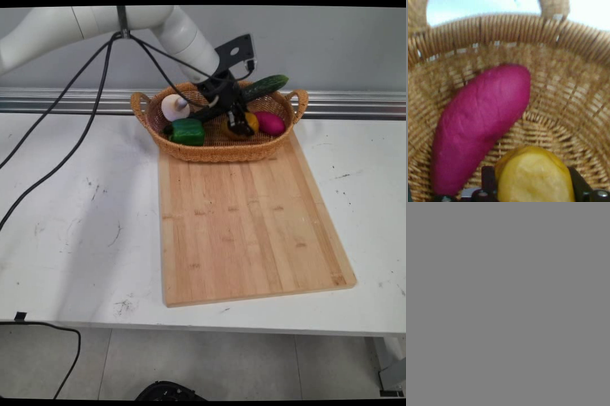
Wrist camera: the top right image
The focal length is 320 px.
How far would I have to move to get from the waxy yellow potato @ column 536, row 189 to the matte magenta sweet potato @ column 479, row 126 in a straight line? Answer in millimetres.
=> The real-world distance between the waxy yellow potato @ column 536, row 189 and the matte magenta sweet potato @ column 479, row 126 is approximately 81 mm.
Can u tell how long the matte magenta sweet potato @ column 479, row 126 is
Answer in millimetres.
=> The object referred to as the matte magenta sweet potato @ column 479, row 126 is roughly 106 mm long.
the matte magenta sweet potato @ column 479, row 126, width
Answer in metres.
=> A grasp on the matte magenta sweet potato @ column 479, row 126 requires a jaw opening of about 0.045 m.
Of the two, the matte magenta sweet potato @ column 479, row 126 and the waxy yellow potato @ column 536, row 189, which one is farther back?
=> Of the matte magenta sweet potato @ column 479, row 126 and the waxy yellow potato @ column 536, row 189, the one farther from the camera is the matte magenta sweet potato.
